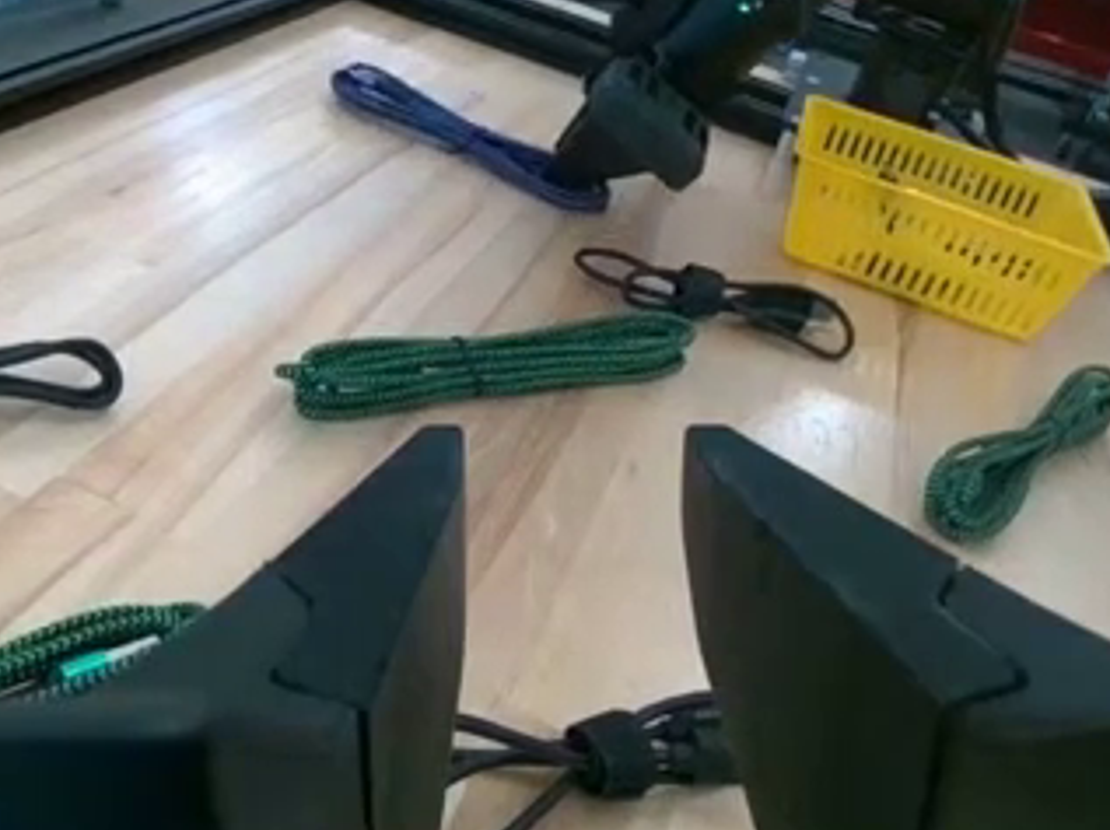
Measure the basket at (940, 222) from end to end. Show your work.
Real size ≈ 14.1 cm
Endpoints: (795, 178), (1095, 274)
Size in the image = sqrt((1095 - 795)^2 + (274 - 178)^2) = 315 px
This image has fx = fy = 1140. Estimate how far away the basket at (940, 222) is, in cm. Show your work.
Distance = focal length * real size / size in the image = 1140 * 14.1 / 315 = 51.0 cm
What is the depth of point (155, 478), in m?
0.32
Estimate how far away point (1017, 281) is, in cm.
53.1
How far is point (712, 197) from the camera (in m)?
0.62
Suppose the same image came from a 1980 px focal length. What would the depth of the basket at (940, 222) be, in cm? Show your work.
Distance = focal length * real size / size in the image = 1980 * 14.1 / 315 = 88.6 cm
